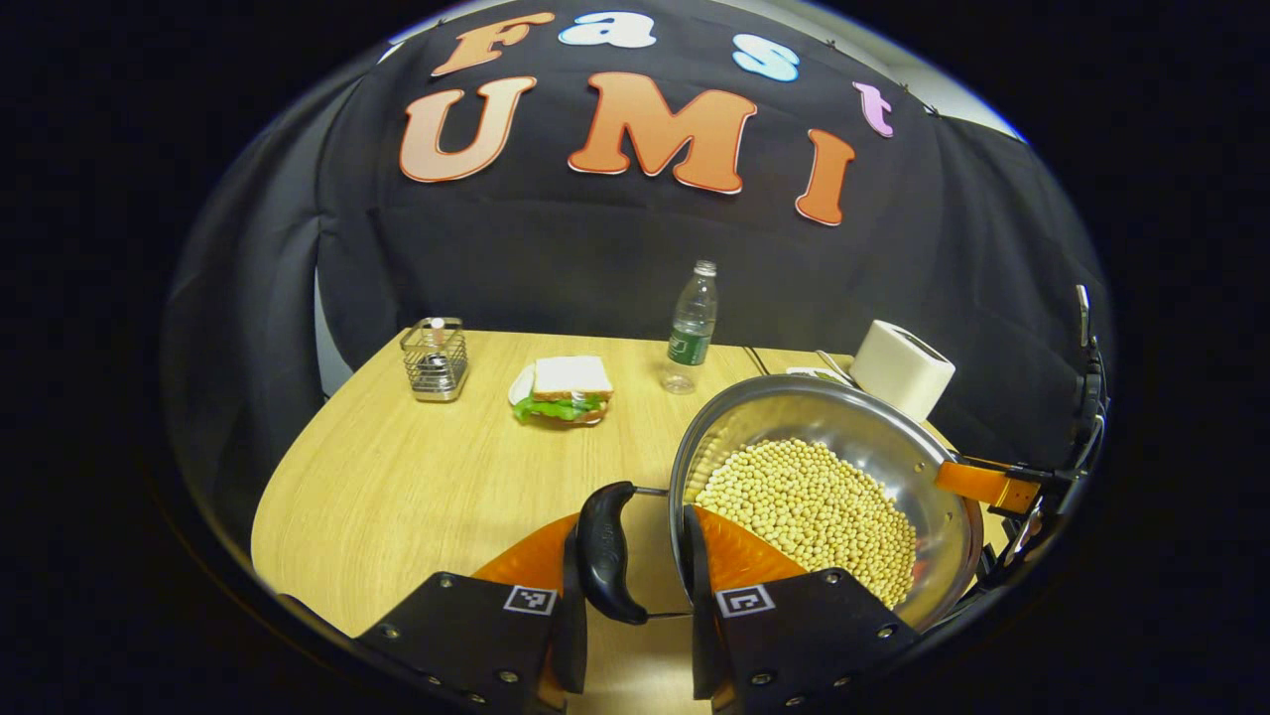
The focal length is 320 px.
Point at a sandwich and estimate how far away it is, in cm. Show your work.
Pixel: (571, 393)
Edges: (531, 389), (612, 389)
Span in the image = 612 - 531 = 81 px
True span: about 10.4 cm
Depth = focal length * true span / span in the image = 320 * 10.4 / 81 = 41.1 cm
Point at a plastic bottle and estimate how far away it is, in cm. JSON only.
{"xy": [698, 299], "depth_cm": 42.4}
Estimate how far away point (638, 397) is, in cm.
46.3
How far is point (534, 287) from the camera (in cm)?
63.1
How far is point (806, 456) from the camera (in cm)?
21.0
